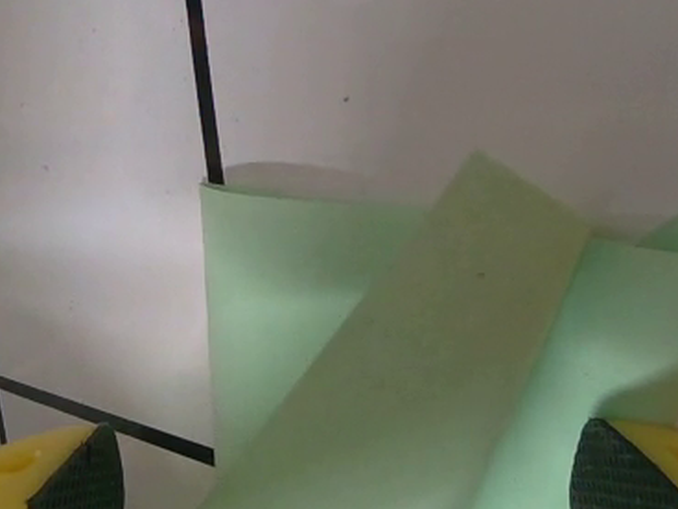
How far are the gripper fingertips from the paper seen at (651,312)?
approx. 1.6 inches
